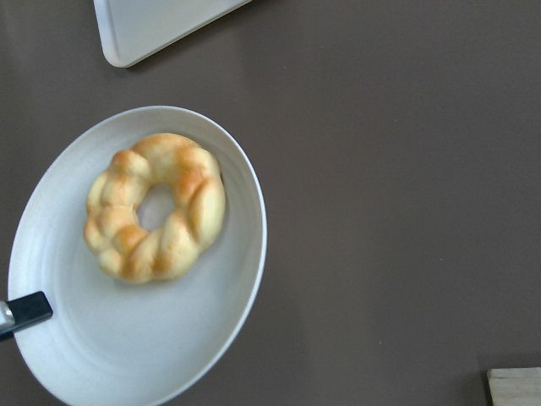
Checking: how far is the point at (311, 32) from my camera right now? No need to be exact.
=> 39 cm
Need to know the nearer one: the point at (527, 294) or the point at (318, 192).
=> the point at (527, 294)
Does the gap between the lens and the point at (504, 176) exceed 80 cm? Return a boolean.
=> false
